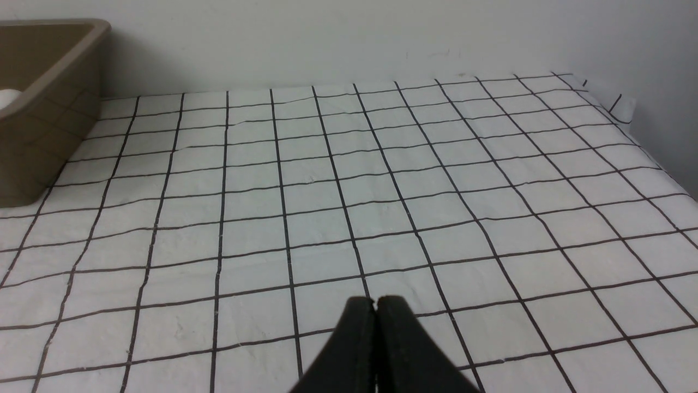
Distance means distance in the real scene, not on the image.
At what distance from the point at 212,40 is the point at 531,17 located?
0.353 metres

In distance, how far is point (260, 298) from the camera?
12.57 inches

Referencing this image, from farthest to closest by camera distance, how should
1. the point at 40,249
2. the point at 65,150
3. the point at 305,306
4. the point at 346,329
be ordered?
the point at 65,150, the point at 40,249, the point at 305,306, the point at 346,329

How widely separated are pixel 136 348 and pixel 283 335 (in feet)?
0.277

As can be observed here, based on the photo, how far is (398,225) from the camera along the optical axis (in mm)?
376

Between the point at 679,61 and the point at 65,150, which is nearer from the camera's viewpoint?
the point at 65,150

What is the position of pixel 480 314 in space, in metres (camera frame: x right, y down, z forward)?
(0.075, 0.068, 0.310)

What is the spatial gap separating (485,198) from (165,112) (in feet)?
1.126

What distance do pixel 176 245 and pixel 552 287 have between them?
263 millimetres

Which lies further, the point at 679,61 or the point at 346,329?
the point at 679,61

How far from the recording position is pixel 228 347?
0.949 ft

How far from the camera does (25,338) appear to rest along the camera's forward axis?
0.295 m

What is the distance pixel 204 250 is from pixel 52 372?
0.116 meters

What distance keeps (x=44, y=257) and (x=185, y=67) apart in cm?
27.1

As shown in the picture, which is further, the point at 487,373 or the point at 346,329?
the point at 487,373

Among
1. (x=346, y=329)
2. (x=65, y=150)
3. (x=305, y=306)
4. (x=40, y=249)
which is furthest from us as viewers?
(x=65, y=150)

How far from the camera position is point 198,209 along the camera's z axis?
393 mm

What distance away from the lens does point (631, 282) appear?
1.094ft

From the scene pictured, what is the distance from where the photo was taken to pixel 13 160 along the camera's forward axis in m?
0.365

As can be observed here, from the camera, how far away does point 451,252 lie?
353mm

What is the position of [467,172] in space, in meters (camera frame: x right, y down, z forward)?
(0.094, -0.029, 0.432)

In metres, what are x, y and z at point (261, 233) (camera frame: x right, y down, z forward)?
(-0.073, 0.021, 0.369)

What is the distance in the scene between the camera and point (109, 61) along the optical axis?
0.530 metres
